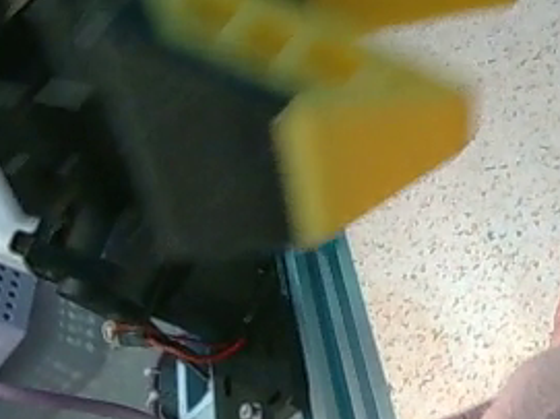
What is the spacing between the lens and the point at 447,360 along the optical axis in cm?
38.8

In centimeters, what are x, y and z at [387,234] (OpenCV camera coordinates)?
(6.3, 1.4, 46.8)

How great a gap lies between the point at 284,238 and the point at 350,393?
0.964 ft

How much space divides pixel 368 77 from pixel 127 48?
0.134ft

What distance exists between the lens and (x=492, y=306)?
37.9 cm

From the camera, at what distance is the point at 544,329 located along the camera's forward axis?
34.9 cm

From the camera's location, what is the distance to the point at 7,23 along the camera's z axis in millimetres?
160

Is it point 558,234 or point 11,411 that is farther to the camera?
point 11,411

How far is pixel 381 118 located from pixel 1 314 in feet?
2.39

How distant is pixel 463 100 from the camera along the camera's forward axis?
0.14 metres

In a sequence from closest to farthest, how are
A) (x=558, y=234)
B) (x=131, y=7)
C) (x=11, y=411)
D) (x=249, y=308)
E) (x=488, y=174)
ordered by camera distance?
(x=131, y=7)
(x=558, y=234)
(x=488, y=174)
(x=249, y=308)
(x=11, y=411)

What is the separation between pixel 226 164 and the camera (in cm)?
14.7

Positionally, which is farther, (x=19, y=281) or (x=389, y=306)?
(x=19, y=281)

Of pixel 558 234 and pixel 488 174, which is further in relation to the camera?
pixel 488 174

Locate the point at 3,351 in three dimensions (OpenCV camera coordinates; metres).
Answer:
(-0.259, 0.135, 0.815)

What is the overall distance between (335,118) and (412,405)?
0.940 feet

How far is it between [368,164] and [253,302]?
14.81 inches

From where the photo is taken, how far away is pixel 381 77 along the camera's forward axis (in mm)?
142

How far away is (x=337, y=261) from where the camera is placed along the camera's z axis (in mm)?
493

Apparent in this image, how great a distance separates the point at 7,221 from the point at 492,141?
0.26 meters

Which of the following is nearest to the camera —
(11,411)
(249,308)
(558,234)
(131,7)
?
(131,7)

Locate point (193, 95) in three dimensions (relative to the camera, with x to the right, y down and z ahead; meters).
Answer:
(-0.014, -0.019, 0.138)

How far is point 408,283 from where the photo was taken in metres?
0.44
